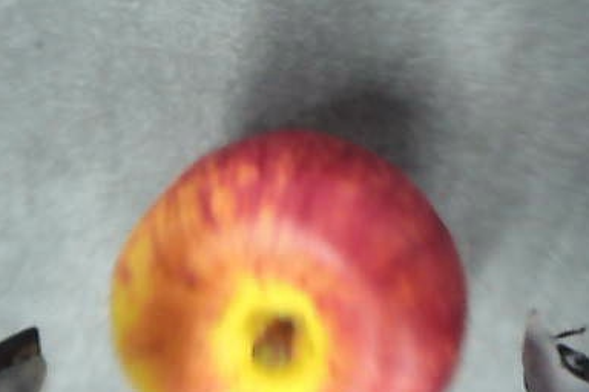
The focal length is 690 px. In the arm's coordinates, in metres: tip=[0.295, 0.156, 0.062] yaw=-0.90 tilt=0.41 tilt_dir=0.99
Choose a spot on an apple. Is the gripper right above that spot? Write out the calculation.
Apple: at (287, 311)
Going straight down, the gripper lands at: (290, 348)
Gap right in the picture ≈ 0.000 m
Gap up in the picture ≈ 0.009 m
Picture right, in the arm's axes = (cos(yaw), sin(yaw)) = (cos(-0.90), sin(-0.90)) = (0.622, -0.783)
Picture up, in the arm's axes = (-sin(yaw), cos(yaw)) = (0.783, 0.622)
Move = gap right × picture right + gap up × picture up = 0.000 × (0.622, -0.783) + 0.009 × (0.783, 0.622) = (0.007, 0.006) m
Goal = tip + move = (0.295, 0.156) + (0.007, 0.006) = (0.302, 0.162) m
Length of the move = √(0.007² + 0.006²) = 0.009 m
Lined up (within 0.02 m)? 0.009 < 0.02, so yes
